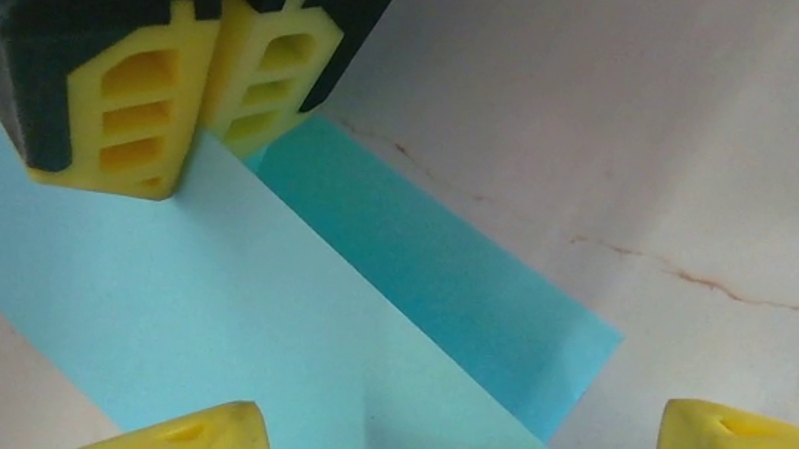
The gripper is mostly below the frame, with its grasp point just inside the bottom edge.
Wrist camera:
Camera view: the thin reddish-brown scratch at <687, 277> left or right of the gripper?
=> Right
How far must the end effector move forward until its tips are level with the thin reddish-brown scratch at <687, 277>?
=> About 39 mm
